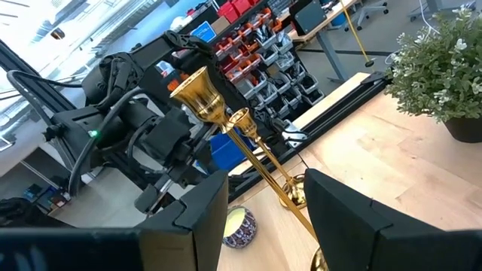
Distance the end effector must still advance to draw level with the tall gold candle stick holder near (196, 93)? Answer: 6 cm
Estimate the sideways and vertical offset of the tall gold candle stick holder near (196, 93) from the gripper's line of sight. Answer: left: 4 cm; up: 3 cm
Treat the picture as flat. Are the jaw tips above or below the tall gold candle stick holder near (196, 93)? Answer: below
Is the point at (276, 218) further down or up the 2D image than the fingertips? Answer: down
